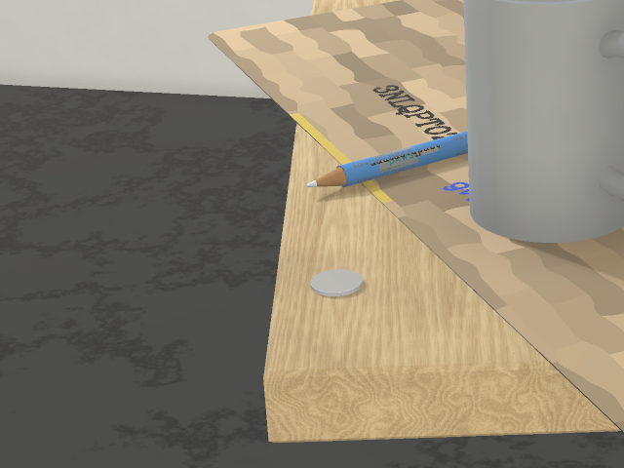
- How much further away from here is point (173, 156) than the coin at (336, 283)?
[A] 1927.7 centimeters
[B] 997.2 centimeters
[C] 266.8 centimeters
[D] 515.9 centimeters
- C
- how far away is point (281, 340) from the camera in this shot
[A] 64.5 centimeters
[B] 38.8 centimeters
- A
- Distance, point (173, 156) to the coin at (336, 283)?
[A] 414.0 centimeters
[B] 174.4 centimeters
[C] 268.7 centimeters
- C
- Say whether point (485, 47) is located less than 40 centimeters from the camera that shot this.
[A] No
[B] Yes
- A
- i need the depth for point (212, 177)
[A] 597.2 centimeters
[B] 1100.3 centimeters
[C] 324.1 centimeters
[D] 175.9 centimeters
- C
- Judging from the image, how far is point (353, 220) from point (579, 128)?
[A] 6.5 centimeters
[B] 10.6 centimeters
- B
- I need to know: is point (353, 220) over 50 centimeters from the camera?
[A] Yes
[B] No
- A
